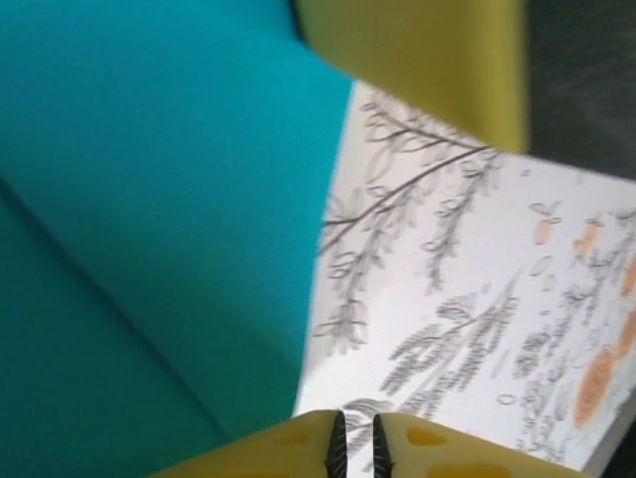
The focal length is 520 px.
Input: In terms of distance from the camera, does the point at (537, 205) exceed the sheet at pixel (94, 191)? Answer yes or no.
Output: yes
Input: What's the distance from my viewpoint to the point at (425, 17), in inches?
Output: approximately 2.4 in
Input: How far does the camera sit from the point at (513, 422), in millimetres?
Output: approximately 181 mm
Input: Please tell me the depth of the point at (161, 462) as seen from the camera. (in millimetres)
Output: approximately 87 mm
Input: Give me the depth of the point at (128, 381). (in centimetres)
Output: approximately 7.9 cm
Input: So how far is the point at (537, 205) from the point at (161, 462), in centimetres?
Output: approximately 12.2 cm
